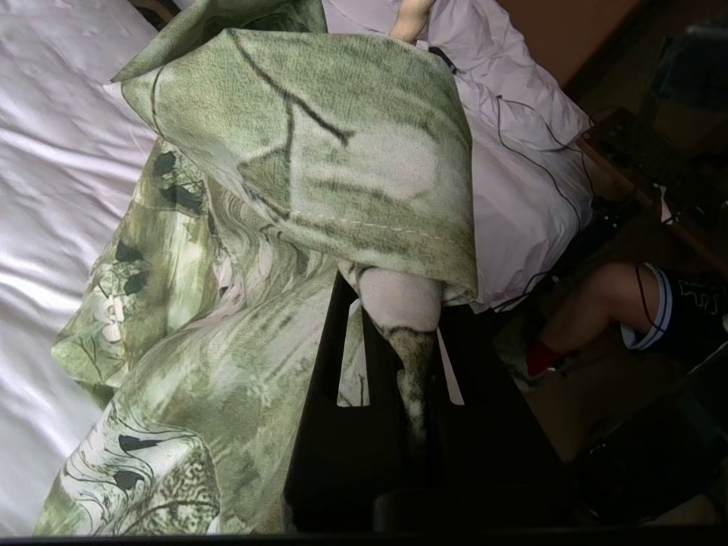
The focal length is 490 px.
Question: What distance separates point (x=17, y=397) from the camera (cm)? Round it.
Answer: About 36 cm.

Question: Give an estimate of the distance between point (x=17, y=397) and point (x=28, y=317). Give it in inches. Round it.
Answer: Somewhere around 3 in.

